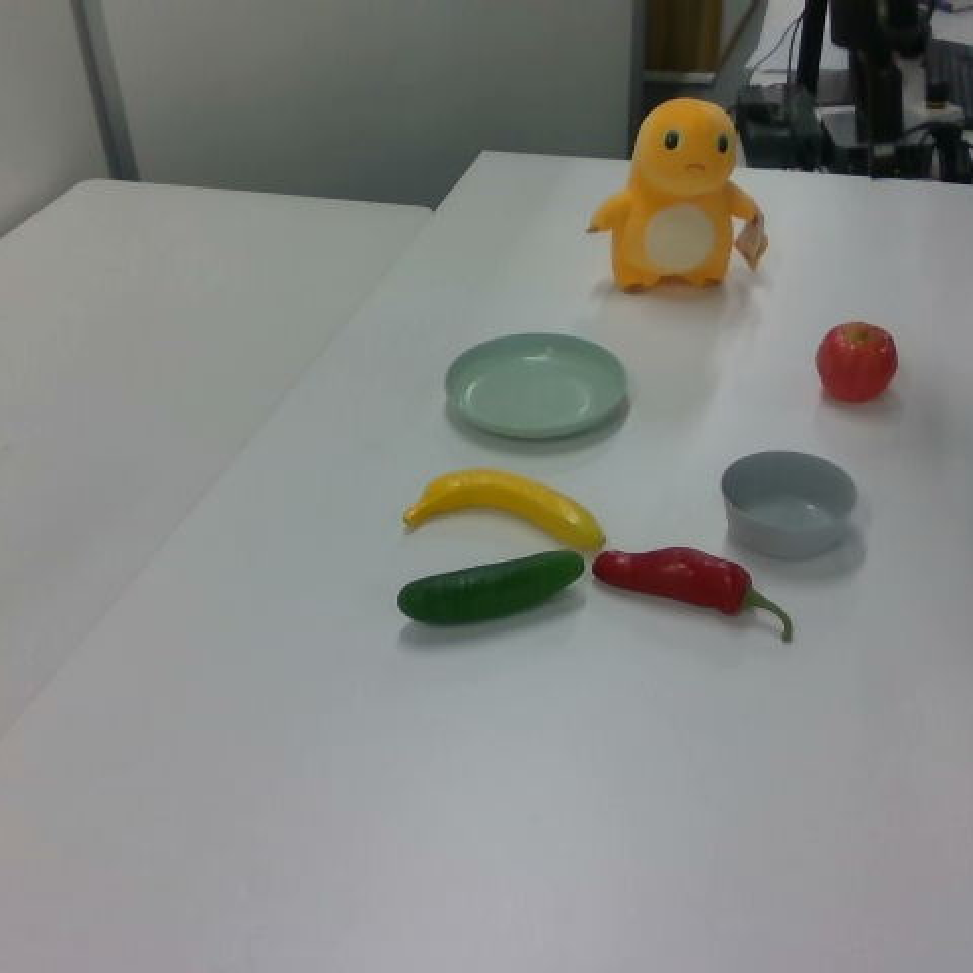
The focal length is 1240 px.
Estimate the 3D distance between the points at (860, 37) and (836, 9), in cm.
3.4
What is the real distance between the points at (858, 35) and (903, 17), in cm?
3.8
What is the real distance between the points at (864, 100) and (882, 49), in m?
0.046
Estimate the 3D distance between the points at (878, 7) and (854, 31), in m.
0.027
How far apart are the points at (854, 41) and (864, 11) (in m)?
0.028
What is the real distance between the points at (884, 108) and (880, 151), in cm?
4.9
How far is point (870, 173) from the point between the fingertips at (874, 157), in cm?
5.1
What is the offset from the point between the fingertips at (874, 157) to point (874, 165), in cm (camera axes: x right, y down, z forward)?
-1.9, 2.1, -5.1
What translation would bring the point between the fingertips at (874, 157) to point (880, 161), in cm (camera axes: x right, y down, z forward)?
-1.5, 1.8, -5.5
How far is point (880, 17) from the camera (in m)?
1.067
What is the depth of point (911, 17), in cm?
107.6
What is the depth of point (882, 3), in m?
1.065
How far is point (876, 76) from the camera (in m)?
1.070
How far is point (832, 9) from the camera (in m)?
1.097
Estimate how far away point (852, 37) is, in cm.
108.7
